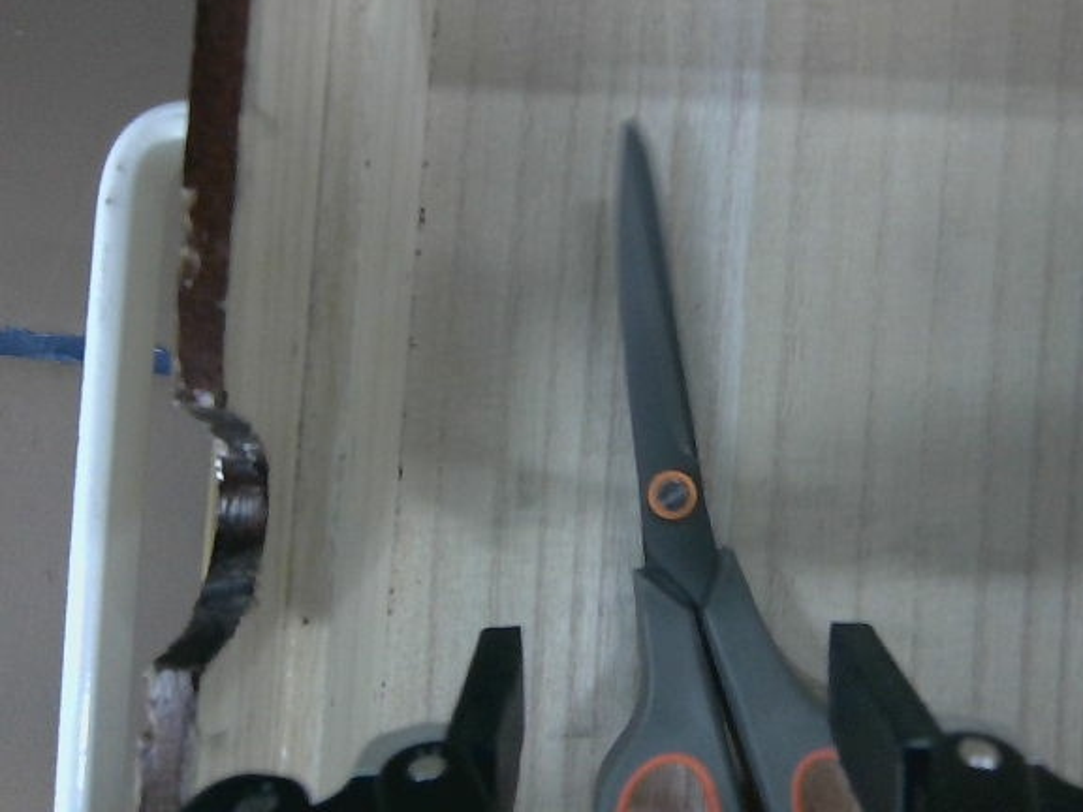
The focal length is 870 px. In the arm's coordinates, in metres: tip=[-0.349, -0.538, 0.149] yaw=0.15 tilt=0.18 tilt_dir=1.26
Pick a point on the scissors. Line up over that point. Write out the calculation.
Scissors: pixel (724, 709)
Spot straight below the gripper: (651, 627)
Offset right in the picture ≈ 0.016 m
Offset up in the picture ≈ -0.019 m
Picture right, in the arm's axes = (cos(yaw), sin(yaw)) = (cos(0.15), sin(0.15)) = (0.989, 0.149)
Picture up, in the arm's axes = (-sin(yaw), cos(yaw)) = (-0.149, 0.989)
Move = offset right × picture right + offset up × picture up = 0.016 × (0.989, 0.149) + (-0.019) × (-0.149, 0.989) = (0.019, -0.016) m
Target = tip + move = (-0.349, -0.538) + (0.019, -0.016) = (-0.330, -0.554) m
Length of the move = √(0.019² + (-0.016)²) = 0.025 m
Lined up already (within 0.02 m)? 0.025 ≥ 0.02, so no
